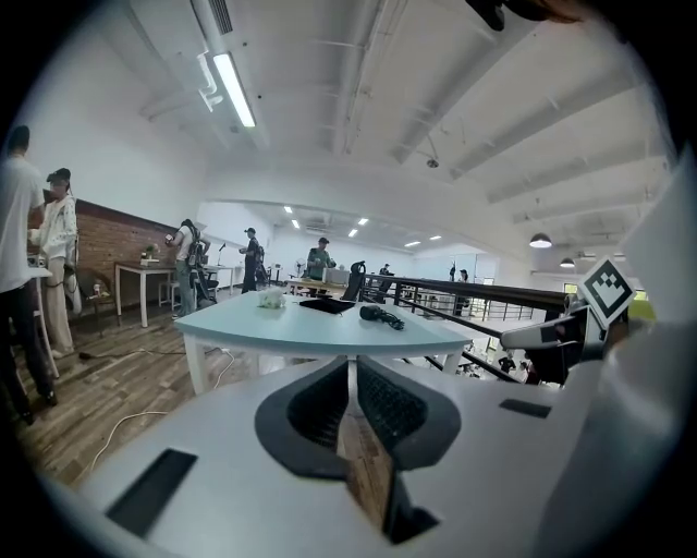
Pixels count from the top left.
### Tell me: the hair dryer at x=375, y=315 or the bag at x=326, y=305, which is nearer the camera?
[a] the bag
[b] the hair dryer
b

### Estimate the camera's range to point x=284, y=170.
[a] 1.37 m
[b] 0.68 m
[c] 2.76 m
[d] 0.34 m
c

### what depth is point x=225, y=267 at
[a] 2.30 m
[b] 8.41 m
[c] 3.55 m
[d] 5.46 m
c

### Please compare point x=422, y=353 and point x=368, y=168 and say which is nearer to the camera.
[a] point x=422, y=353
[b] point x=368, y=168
a

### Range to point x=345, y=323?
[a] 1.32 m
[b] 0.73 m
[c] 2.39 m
b

